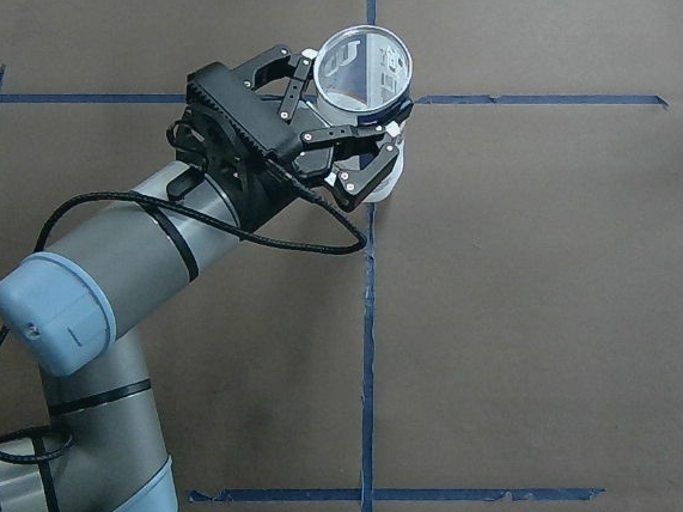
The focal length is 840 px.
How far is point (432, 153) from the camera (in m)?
0.879
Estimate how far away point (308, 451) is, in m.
0.767
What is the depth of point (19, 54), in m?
0.910
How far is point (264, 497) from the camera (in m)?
0.756
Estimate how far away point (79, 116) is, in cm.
89.0
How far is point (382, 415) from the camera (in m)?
0.781
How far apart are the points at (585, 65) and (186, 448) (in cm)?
56.7
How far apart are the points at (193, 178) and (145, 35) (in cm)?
42.4
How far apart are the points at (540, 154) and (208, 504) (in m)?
0.472
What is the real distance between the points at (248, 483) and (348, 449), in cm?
9.6
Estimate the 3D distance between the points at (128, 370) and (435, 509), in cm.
31.1
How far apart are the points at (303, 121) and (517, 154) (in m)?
0.311
